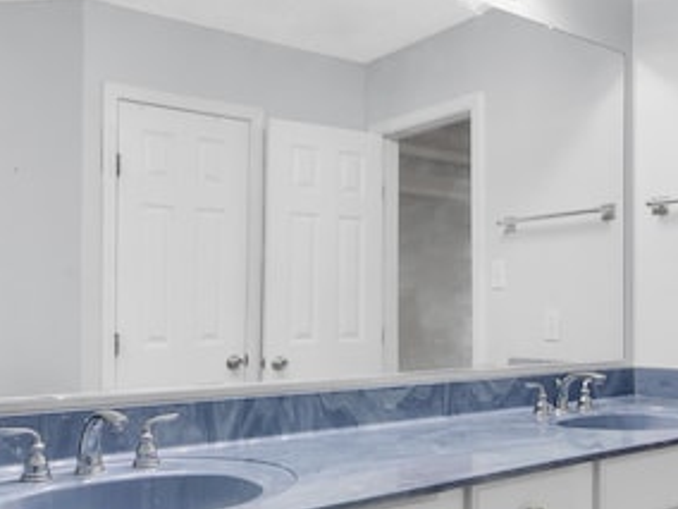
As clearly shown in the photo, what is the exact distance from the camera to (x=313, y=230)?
183 cm

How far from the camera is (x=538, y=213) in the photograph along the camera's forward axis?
7.52ft

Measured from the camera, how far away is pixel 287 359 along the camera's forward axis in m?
1.75

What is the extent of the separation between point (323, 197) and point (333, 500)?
89 cm

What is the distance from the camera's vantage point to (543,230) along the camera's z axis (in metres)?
2.30

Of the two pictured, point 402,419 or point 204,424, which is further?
point 402,419

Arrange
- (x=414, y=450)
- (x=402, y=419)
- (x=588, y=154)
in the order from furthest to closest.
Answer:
(x=588, y=154) > (x=402, y=419) > (x=414, y=450)

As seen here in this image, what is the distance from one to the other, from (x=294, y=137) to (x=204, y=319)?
18.8 inches

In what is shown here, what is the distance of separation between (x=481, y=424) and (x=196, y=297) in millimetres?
780

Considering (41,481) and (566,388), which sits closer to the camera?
(41,481)

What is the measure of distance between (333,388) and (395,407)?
0.20m

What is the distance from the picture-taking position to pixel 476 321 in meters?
2.13

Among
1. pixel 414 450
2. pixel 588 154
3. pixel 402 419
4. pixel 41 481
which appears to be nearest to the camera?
pixel 41 481

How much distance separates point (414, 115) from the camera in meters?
2.01

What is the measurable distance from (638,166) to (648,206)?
14cm

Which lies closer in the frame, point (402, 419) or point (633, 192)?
point (402, 419)

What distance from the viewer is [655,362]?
2417 mm

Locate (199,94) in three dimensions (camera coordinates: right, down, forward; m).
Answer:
(-0.30, -0.34, 1.68)

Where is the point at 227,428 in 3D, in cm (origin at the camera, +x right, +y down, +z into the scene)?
(-23, 37, 161)

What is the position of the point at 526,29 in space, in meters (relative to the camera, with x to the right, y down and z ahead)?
(0.54, -0.64, 2.26)

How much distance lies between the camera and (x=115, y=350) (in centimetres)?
152

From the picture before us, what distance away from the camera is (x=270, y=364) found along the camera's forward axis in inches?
67.8

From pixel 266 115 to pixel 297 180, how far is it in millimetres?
162
